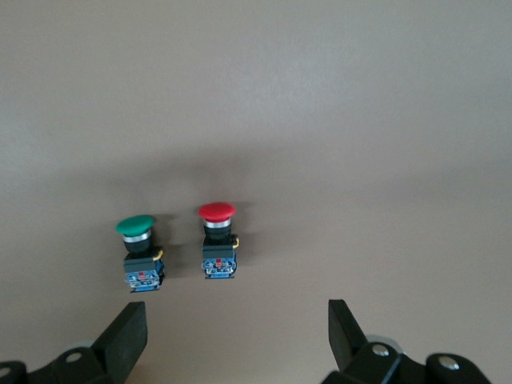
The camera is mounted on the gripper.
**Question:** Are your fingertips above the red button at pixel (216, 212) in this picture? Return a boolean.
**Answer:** False.

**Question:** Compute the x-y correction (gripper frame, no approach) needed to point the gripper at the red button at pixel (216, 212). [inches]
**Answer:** Move 1.2 in left and 0.8 in up.

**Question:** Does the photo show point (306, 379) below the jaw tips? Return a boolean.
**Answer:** True.

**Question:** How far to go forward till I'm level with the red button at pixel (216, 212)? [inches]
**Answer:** It's 6.5 in.

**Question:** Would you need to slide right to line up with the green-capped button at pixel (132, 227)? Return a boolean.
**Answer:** false

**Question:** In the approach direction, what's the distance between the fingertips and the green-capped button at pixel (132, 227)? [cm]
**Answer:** Approx. 16.0 cm.

